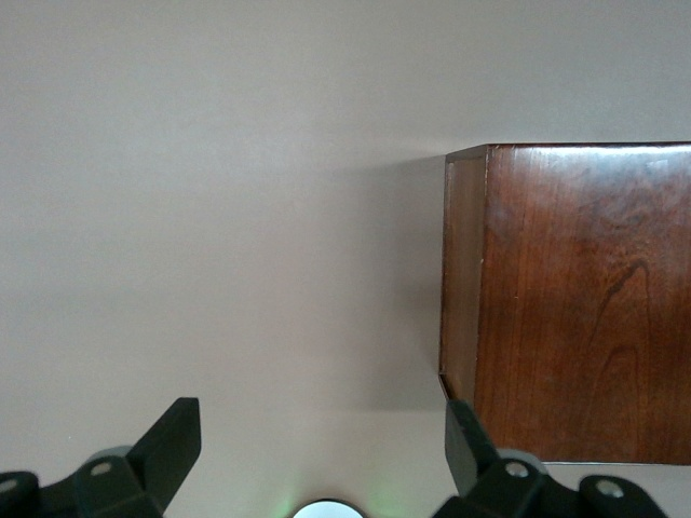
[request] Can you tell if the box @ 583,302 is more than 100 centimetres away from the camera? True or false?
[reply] False.
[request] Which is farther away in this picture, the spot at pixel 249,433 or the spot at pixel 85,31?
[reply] The spot at pixel 249,433.
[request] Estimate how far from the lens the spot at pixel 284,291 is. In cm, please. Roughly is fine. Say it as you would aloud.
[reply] Sixty-five centimetres.
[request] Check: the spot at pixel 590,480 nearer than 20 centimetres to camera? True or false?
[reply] True.
